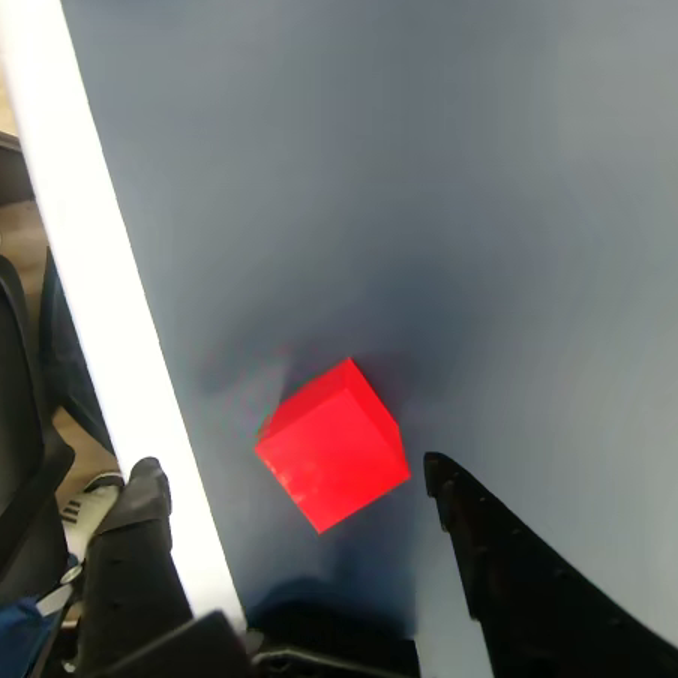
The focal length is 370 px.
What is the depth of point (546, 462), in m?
0.161
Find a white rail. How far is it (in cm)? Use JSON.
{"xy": [95, 258], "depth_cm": 14.6}
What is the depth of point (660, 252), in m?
0.143
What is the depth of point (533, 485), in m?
0.163
